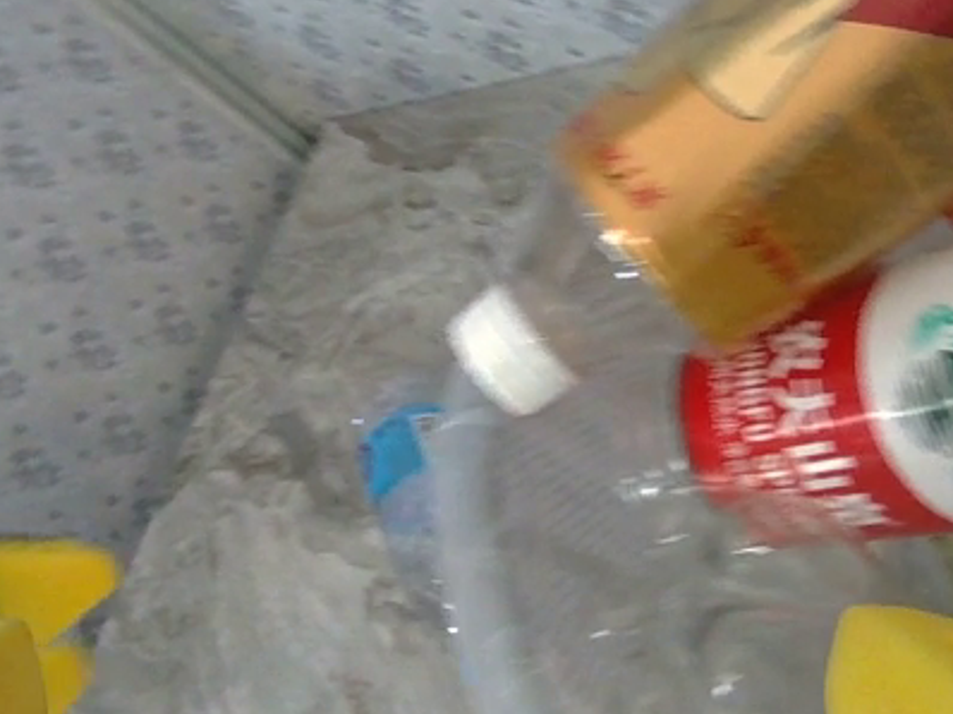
<question>To slide the red-and-white label located at (925, 410) toward the white cap located at (511, 353), which way do I push it, right or left, from the camera's view?</question>
<answer>Left.</answer>
<question>Which of the white cap located at (511, 353) or the red-and-white label located at (925, 410) does not have the other one to its left, from the camera's view?</question>
<answer>The white cap.</answer>
